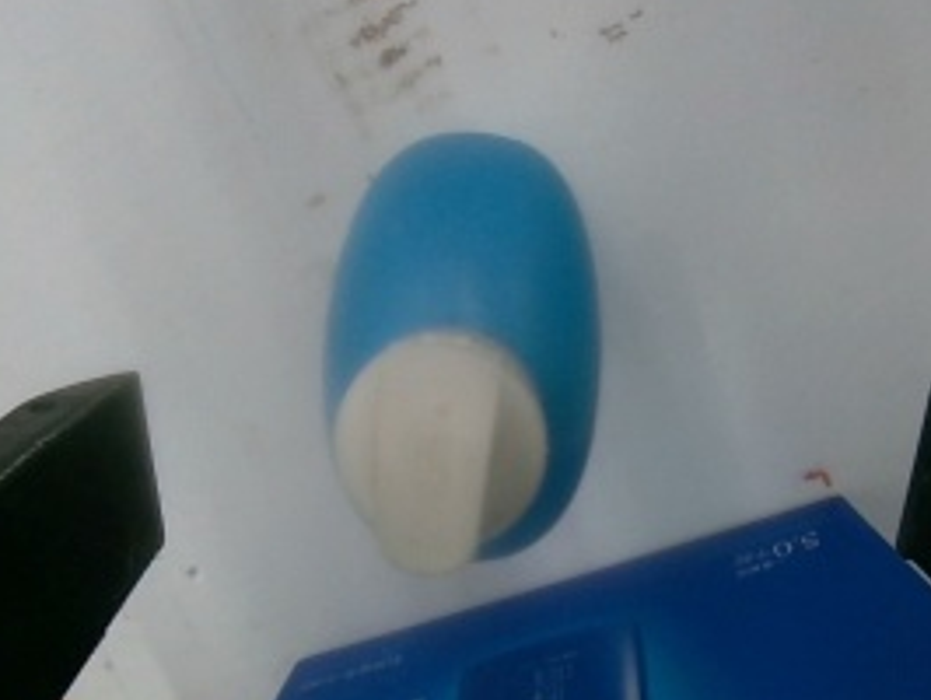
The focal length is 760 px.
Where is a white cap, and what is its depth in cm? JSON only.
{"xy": [439, 425], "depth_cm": 10.9}
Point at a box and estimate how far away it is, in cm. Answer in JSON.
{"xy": [757, 663], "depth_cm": 22.9}
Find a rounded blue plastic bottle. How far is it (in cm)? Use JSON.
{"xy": [463, 323], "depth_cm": 12.6}
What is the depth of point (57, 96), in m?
0.295
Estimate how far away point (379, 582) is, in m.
0.331
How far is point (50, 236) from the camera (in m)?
0.309
